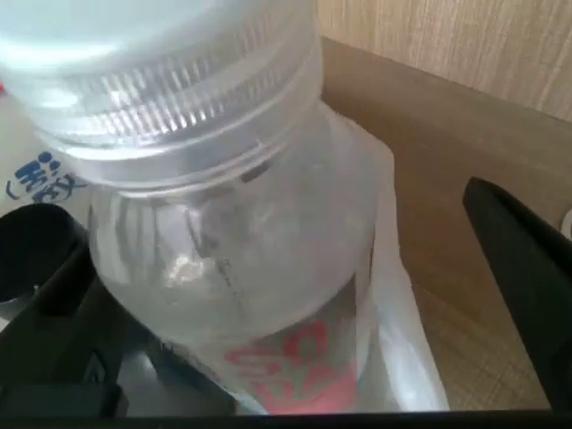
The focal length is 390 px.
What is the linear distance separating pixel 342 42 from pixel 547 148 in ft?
0.61

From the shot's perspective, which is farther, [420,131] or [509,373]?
[420,131]

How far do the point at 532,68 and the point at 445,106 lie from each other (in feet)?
0.20

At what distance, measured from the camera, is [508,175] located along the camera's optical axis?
0.25 metres

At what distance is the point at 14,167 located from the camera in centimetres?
24.8

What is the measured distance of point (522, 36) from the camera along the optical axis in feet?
0.81

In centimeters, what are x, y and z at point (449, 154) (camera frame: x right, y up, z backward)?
(11.3, 4.2, -27.1)

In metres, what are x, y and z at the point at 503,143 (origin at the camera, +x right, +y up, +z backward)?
(0.151, 0.049, -0.271)

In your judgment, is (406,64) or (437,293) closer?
(437,293)

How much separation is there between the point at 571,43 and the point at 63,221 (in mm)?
282

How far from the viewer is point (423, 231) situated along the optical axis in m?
0.23

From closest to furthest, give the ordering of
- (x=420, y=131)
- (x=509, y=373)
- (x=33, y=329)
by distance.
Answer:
(x=33, y=329), (x=509, y=373), (x=420, y=131)

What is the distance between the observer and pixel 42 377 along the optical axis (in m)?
0.06

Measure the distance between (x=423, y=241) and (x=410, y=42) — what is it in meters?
0.17

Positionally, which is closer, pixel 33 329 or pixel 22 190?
pixel 33 329

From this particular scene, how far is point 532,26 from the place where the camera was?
239 millimetres

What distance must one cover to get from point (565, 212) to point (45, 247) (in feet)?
0.87

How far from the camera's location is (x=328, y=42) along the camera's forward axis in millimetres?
359

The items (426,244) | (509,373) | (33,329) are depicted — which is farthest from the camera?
(426,244)

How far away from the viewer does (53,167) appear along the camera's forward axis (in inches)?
10.57

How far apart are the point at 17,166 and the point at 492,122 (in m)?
0.33

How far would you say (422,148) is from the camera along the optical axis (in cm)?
27.6

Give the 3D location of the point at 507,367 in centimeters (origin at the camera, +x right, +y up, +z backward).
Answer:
(10.4, -7.2, -18.3)
